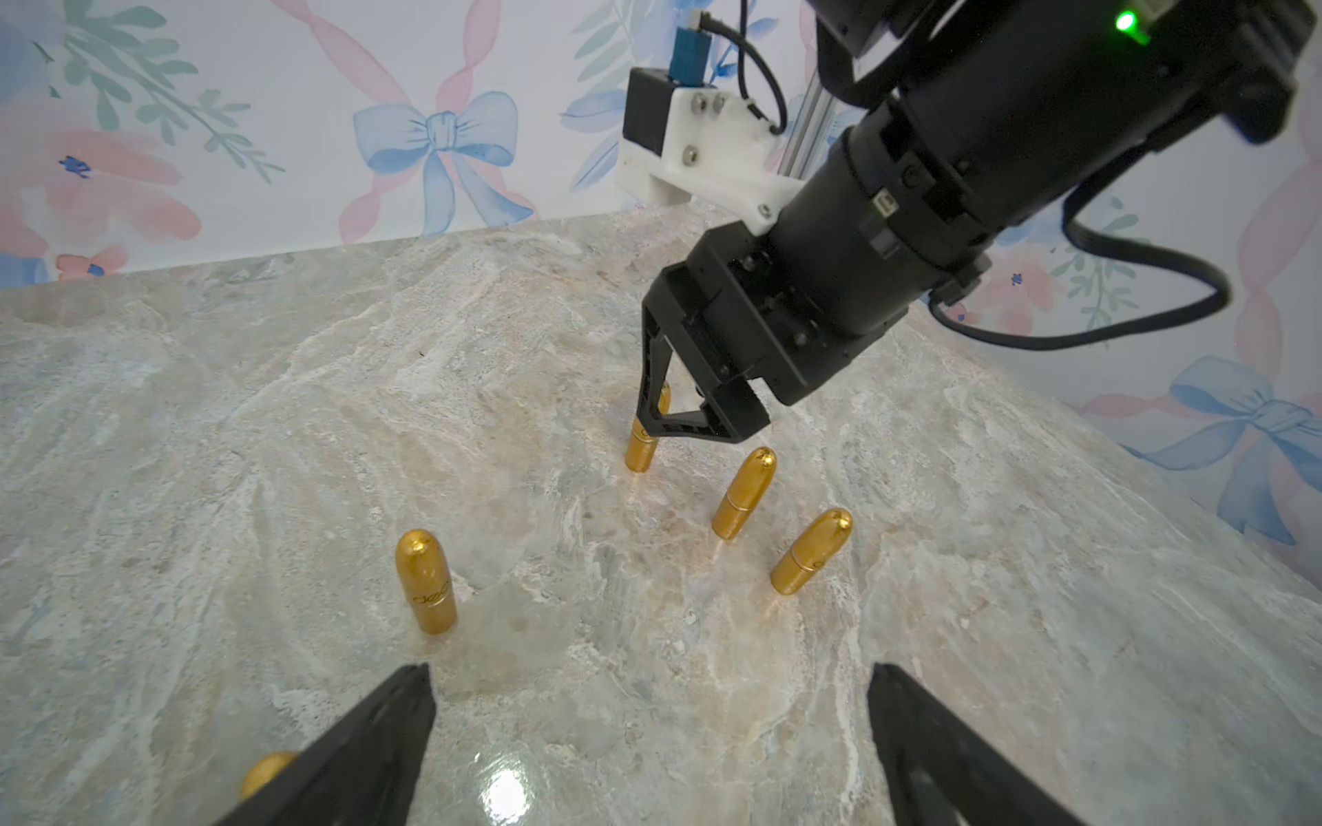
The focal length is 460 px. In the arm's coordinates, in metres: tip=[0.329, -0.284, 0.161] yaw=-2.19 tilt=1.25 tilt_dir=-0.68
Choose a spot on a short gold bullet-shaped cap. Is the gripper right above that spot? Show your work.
Short gold bullet-shaped cap: at (420, 557)
Going straight down, the gripper lands at: (585, 797)
Error right in the picture: about -0.078 m
Error up in the picture: about 0.061 m
Picture right, in the arm's axes = (cos(yaw), sin(yaw)) = (cos(-2.19), sin(-2.19)) = (-0.580, -0.814)
Picture up, in the arm's axes = (-sin(yaw), cos(yaw)) = (0.814, -0.580)
Move = error right * picture right + error up * picture up = -0.078 * (-0.580, -0.814) + 0.061 * (0.814, -0.580) = (0.095, 0.028) m
New position = tip + move = (0.329, -0.284) + (0.095, 0.028) = (0.424, -0.256) m
Distance to move = sqrt(0.095^2 + 0.028^2) = 0.099 m
Lined up (within 0.02 m)? 0.099 >= 0.02, so no
